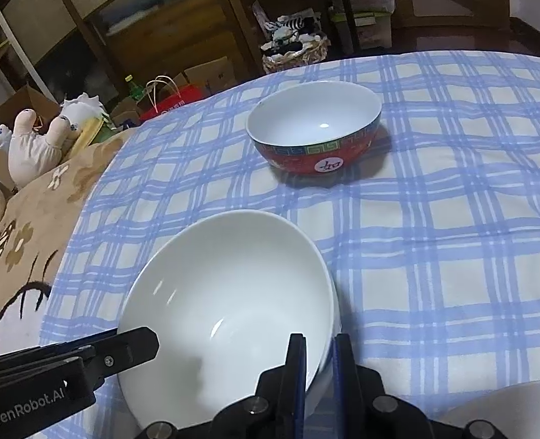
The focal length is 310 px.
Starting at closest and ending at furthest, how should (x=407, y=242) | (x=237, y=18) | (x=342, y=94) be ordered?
(x=407, y=242), (x=342, y=94), (x=237, y=18)

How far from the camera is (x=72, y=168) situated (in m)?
0.57

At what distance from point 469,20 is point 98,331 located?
87.56 inches

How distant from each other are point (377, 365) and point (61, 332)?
330mm

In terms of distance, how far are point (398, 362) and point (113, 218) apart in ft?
1.13

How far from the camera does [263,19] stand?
124.9cm

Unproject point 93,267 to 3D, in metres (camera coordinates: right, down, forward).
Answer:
(-0.201, 0.046, 0.311)

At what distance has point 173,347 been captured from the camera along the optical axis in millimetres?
184

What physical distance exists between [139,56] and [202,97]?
65.9cm

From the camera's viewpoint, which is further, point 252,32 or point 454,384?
point 252,32

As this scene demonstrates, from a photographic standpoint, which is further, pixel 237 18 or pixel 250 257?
pixel 237 18

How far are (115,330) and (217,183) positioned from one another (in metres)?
0.18

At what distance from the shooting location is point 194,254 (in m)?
0.20

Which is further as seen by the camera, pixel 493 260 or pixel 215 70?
pixel 215 70

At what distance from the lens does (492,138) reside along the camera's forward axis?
22.1 centimetres

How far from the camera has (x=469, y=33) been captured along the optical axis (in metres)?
1.35

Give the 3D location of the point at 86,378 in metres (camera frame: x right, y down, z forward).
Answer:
(-0.073, 0.056, 0.094)

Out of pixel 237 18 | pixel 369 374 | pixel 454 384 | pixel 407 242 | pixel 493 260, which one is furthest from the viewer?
pixel 237 18

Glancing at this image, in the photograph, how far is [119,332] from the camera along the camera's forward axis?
6.58 inches

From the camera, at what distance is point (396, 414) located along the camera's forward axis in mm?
63

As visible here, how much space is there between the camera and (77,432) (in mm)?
197

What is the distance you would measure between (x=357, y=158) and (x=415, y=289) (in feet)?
0.37

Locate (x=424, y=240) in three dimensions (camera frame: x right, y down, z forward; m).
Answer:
(0.098, 0.012, 0.182)
